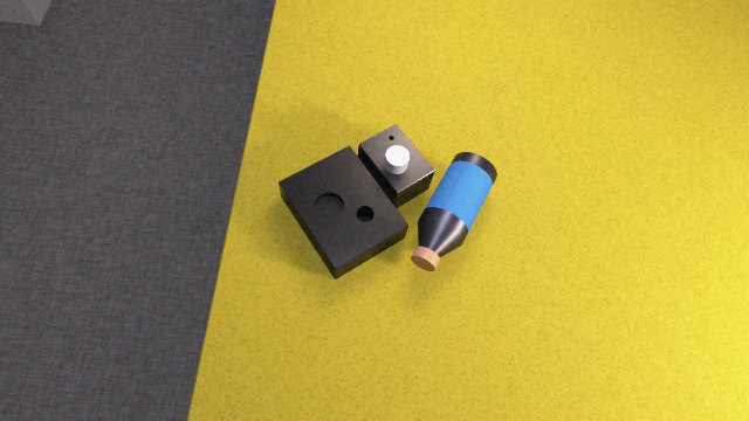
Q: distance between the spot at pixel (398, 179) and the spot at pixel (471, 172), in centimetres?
Around 8.4 cm.
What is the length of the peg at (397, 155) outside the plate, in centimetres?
Around 1.9 cm.
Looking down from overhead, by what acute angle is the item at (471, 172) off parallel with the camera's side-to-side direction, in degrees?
Around 61°.
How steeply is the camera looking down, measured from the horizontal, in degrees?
Around 64°.
